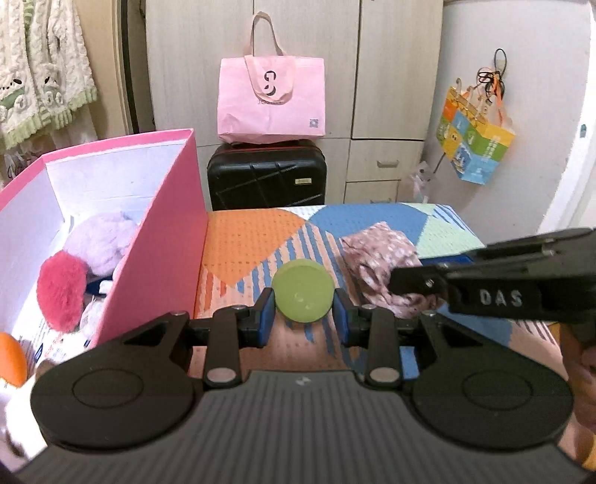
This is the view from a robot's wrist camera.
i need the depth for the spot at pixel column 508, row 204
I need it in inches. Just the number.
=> 24.9
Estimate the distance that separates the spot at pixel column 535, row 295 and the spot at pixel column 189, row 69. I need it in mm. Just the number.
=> 951
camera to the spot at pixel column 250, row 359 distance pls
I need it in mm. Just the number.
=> 178
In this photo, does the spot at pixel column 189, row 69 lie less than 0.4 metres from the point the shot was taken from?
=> No.
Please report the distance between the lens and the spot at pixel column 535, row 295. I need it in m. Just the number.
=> 0.071
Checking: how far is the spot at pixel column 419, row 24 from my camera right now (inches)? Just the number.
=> 29.0
